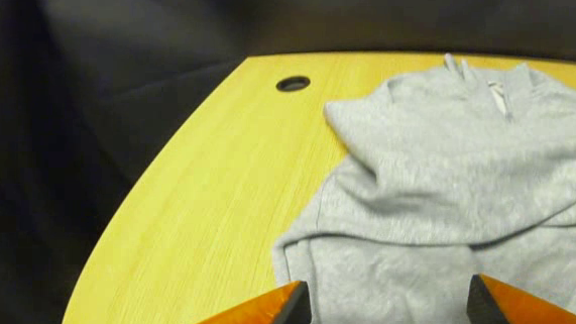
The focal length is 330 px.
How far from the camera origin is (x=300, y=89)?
0.470 metres

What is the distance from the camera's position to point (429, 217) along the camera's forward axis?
8.43 inches

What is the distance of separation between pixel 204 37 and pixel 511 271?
63.1cm

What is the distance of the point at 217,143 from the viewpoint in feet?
1.310

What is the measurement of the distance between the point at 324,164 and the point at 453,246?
0.162 meters

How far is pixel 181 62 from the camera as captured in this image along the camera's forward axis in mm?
610

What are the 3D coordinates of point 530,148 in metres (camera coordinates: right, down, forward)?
(0.191, -0.010, 0.204)

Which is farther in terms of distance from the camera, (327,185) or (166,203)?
(166,203)

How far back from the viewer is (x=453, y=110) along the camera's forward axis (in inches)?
13.25

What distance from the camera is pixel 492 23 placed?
1.359ft

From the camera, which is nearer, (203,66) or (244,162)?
(244,162)

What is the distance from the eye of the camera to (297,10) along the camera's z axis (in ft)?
1.679

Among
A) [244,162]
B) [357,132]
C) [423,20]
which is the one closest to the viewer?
[357,132]

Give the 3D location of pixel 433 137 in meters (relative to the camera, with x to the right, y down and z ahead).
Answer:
(0.141, -0.027, 0.292)

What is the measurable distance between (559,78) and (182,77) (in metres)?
0.705

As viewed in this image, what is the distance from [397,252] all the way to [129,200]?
30.1cm

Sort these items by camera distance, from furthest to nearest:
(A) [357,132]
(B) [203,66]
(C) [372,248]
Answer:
(B) [203,66] > (A) [357,132] > (C) [372,248]

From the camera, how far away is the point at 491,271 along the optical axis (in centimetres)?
18.4

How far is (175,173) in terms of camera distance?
0.372m

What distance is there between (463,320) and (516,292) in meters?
0.081

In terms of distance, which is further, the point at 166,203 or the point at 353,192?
the point at 166,203

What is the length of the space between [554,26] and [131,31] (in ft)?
2.615

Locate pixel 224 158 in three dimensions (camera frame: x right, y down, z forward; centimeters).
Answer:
(-7.5, -0.3, 37.3)
